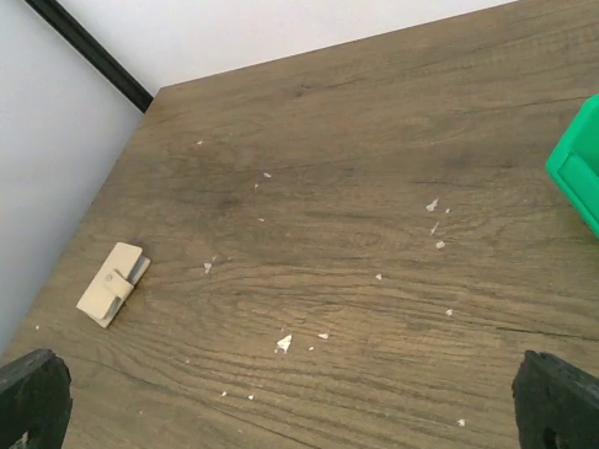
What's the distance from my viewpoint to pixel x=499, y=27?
54.9 centimetres or so.

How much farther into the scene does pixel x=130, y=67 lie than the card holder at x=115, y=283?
Roughly 28.4 centimetres.

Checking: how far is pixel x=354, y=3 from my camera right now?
The camera is 63.3 centimetres from pixel x=354, y=3.

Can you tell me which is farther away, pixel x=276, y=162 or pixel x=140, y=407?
Probably pixel x=276, y=162.

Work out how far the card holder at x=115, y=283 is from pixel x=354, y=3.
They're about 49.1 centimetres apart.

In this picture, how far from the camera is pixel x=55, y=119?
Its depth is about 83.8 centimetres.

